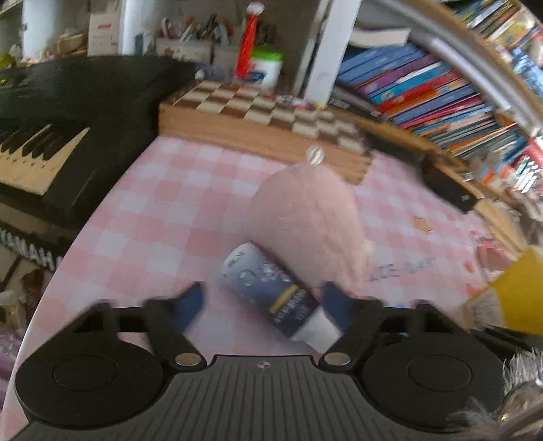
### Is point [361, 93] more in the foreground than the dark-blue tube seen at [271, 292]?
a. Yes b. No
b.

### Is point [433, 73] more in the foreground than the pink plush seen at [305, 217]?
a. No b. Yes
a.

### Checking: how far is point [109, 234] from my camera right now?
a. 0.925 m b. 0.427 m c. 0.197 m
c.

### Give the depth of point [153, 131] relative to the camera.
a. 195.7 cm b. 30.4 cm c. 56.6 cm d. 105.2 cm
b.

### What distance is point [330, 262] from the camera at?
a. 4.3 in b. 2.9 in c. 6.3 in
c.

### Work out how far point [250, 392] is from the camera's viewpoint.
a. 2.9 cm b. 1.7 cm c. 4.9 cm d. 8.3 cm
c.

